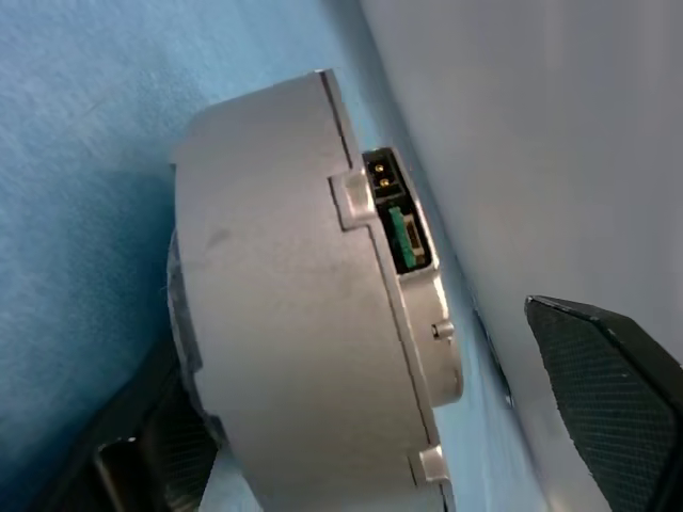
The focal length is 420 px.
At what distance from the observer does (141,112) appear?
0.393 ft

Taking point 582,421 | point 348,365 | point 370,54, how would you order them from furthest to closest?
point 370,54 → point 582,421 → point 348,365

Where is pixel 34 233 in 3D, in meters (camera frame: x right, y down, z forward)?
(-0.062, -0.005, 0.084)

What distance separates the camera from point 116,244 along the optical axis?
0.100 m

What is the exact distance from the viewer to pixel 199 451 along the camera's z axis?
3.02 inches

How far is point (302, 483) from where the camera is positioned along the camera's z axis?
6.6 centimetres

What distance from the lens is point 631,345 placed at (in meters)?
0.070

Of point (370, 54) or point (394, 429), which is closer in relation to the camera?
point (394, 429)

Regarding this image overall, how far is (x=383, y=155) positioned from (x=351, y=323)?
0.122 ft

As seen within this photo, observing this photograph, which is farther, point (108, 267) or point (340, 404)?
point (108, 267)

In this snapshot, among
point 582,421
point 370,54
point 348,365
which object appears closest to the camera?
point 348,365

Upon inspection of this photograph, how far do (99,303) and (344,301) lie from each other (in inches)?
2.42

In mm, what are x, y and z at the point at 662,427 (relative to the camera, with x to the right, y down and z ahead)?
(47, 24, 60)

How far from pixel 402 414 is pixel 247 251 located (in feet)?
0.113

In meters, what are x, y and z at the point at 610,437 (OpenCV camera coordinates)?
(0.048, 0.032, 0.074)

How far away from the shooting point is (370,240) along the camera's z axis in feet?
0.208

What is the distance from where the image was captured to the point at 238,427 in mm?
63

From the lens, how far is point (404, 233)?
0.247 feet

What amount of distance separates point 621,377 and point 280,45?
22.6cm

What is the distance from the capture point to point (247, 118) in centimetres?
7.8

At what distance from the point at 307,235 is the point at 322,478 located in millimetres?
39

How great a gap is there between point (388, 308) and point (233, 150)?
39 mm
